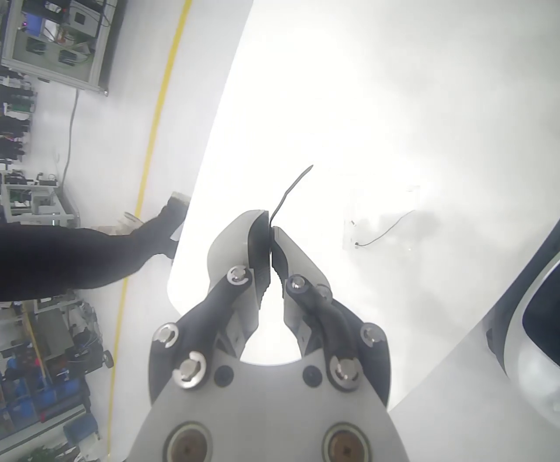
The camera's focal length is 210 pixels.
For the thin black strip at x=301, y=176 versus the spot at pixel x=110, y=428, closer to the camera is the thin black strip at x=301, y=176.
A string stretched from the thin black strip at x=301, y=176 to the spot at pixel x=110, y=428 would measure 562 centimeters.
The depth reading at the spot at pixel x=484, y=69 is 23 centimeters.
